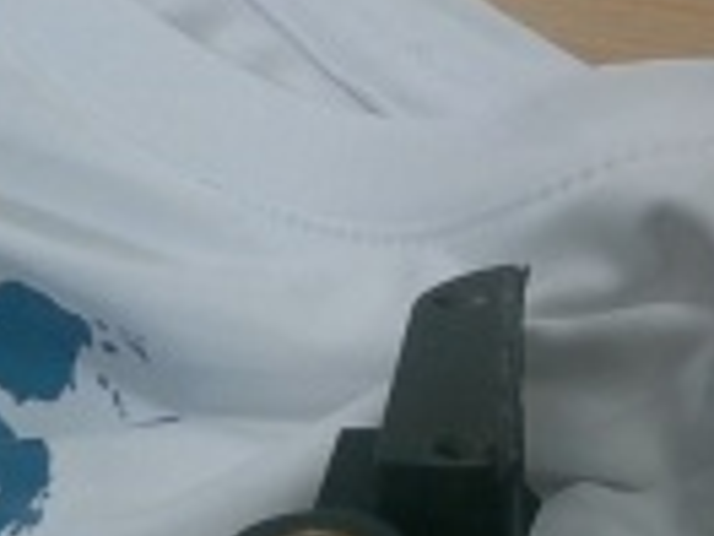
Operator: Please compare the point at <646, 121> and the point at <662, 251> and say which is nearer to the camera.
Robot: The point at <662, 251>.
Operator: In terms of distance to the camera, which is greater: the point at <678, 376> or the point at <446, 262>?
Robot: The point at <446, 262>.
Operator: The point at <8, 479> and the point at <619, 67>: which one is nearer to the camera?
Robot: The point at <8, 479>.
Operator: The point at <45, 46> is how far from the camera?
Robot: ~165mm.
